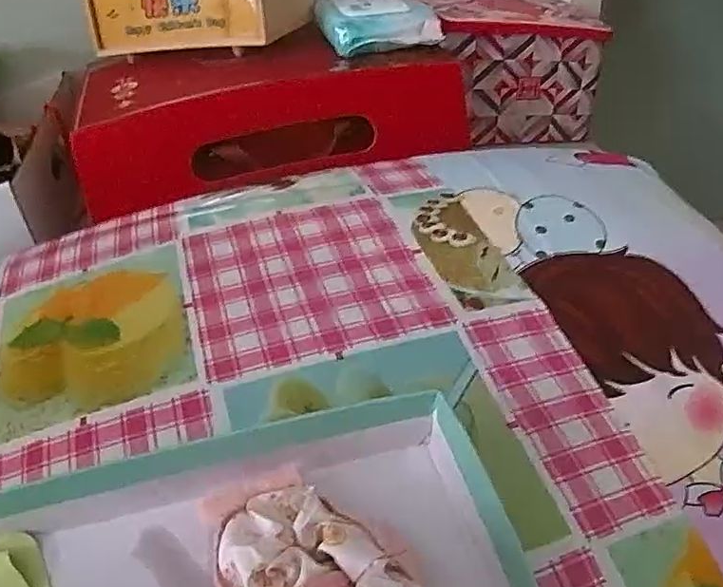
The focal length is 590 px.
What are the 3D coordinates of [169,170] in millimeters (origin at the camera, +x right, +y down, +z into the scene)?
(-149, -105, 445)

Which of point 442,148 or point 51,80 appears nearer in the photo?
point 442,148

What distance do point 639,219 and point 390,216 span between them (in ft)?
0.524

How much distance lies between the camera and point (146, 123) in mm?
430

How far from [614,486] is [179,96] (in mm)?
417

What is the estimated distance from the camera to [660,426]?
0.231 meters

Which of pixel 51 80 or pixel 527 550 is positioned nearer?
pixel 527 550

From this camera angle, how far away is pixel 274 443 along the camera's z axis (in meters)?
0.204

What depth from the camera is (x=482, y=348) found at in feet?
0.887

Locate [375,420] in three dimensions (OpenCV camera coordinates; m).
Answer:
(0.005, 0.047, 0.212)

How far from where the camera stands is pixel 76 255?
1.120 ft

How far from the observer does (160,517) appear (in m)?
0.201

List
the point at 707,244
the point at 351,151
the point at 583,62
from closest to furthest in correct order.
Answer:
the point at 707,244
the point at 351,151
the point at 583,62

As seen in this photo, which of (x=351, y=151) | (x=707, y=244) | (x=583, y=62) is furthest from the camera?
(x=583, y=62)

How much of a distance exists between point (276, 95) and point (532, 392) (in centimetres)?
32.5

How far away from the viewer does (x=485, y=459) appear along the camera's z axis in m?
0.224

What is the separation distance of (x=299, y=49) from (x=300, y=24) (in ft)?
0.135

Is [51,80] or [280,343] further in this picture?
[51,80]

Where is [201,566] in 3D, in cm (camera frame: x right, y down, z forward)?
(-5.8, 9.6, 18.7)

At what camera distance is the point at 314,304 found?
296 millimetres

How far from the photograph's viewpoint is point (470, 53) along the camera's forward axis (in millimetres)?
536

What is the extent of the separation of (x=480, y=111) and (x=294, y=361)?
0.416 meters

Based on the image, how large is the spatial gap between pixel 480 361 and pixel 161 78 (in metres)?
0.400
